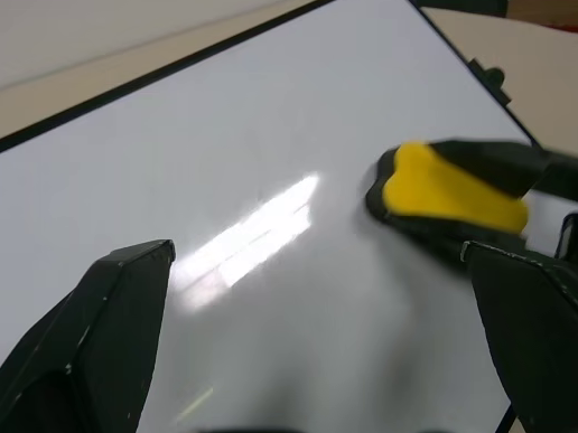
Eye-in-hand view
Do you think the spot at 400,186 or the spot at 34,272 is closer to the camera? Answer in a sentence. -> Between the spot at 400,186 and the spot at 34,272, the one more in the foreground is the spot at 34,272.
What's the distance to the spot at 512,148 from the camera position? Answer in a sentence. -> The spot at 512,148 has a depth from the camera of 17.1 cm.
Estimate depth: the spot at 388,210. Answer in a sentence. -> By my estimate, the spot at 388,210 is 17.2 cm from the camera.
